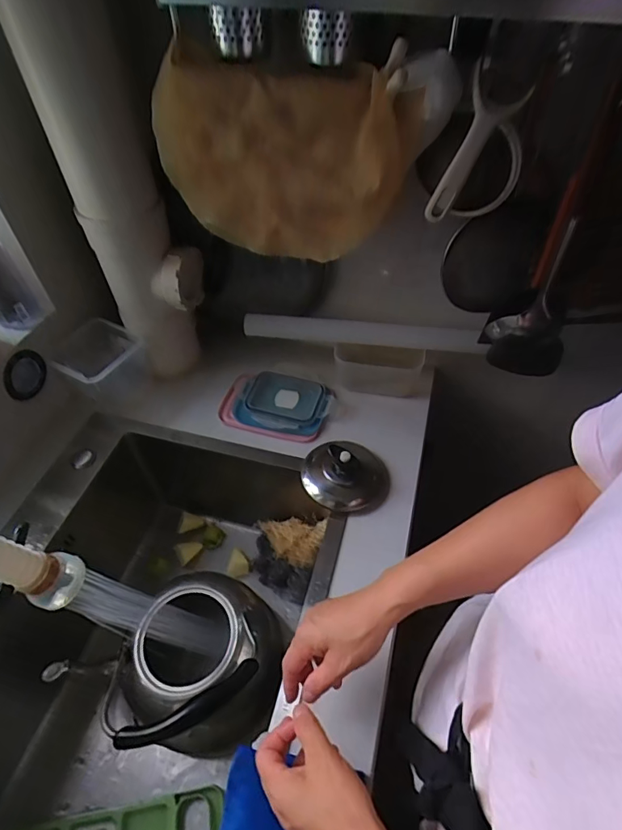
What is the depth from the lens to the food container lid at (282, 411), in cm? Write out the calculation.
Edges: (227, 393), (328, 417)
Physical size across the line of sight ≈ 17.2 cm
Size in pixels = sqrt((328 - 227)^2 + (417 - 393)^2) = 104 px
Focal length ≈ 450 px
Distance = focal length * physical size / size in pixels = 450 * 17.2 / 104 = 74.4 cm
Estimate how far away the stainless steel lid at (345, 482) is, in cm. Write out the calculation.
Edges: (300, 478), (390, 478)
Physical size across the line of sight ≈ 12.8 cm
Size in pixels = 390 - 300 = 90 px
Distance = focal length * physical size / size in pixels = 450 * 12.8 / 90 = 64.0 cm
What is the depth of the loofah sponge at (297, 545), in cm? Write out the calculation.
Edges: (259, 525), (327, 525)
Physical size across the line of sight ≈ 11.4 cm
Size in pixels = 327 - 259 = 68 px
Distance = focal length * physical size / size in pixels = 450 * 11.4 / 68 = 75.4 cm
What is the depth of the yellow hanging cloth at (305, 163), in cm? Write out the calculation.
Edges: (151, 101), (458, 101)
Physical size across the line of sight ≈ 33.8 cm
Size in pixels = 458 - 151 = 307 px
Distance = focal length * physical size / size in pixels = 450 * 33.8 / 307 = 49.5 cm
